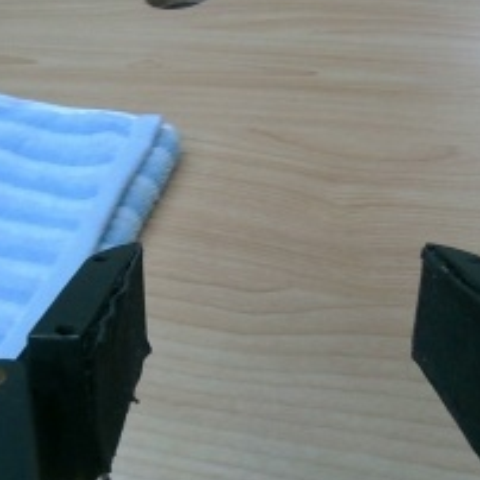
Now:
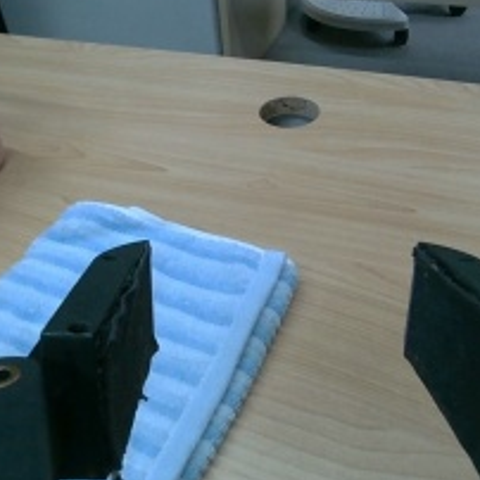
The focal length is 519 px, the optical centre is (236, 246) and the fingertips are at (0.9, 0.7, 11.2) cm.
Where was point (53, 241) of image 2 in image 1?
out of view
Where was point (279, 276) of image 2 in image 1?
[154, 141]
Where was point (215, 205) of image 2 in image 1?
[89, 89]
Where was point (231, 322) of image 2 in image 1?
[96, 193]
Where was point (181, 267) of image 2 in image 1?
[41, 146]
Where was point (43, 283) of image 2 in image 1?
out of view
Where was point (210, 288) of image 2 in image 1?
[74, 164]
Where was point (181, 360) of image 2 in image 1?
[36, 239]
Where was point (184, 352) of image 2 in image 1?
[39, 233]
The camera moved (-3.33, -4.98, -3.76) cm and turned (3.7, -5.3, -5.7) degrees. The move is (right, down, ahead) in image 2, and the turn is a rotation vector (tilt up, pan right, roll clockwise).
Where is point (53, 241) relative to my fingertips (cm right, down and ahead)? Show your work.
In image 1: out of view, so can't triangulate
Depth: about 30.4 cm
Right of the camera = (x - centre x) * depth / focal length = (53 - 236) * 30.4 / 519 = -10.7 cm
Down from the camera = (y - centre y) * depth / focal length = (241 - 246) * 30.4 / 519 = -0.3 cm
Offset = (right, down, depth) - fingertips = (-10.7, -0.3, 30.4) - (0.9, 0.7, 11.2) = (-11.6, -1.0, 19.2) cm
Would closing now pinch that exact spot? no
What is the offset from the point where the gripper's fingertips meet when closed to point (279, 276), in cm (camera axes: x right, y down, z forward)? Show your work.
In image 1: (154, 141)
Lens distortion: small
Corrected for the turn = (154, 141) rotated by (-3.7, 5.3, 5.7) degrees = (212, 171)
Parallax in y = 171 - 276 = -105 px
Pixels from centre = 171 - 246 = -75 px
Depth = (focal length * move down - pixels from centre * move ahead) / parallax = (519 * (-4.98) - (-75) * (-3.76)) / (-105) = (-2584.62 - 282) / (-105) = -2866.62 / (-105) = 27.3 cm
Right of the camera = (x - centre x) * depth / focal length = (279 - 236) * 27.3 / 519 = 2.3 cm
Down from the camera = (y - centre y) * depth / focal length = (276 - 246) * 27.3 / 519 = 1.6 cm
Offset = (right, down, depth) - fingertips = (2.3, 1.6, 27.3) - (0.9, 0.7, 11.2) = (1.4, 0.9, 16.1) cm
Would closing now pinch that exact spot? no
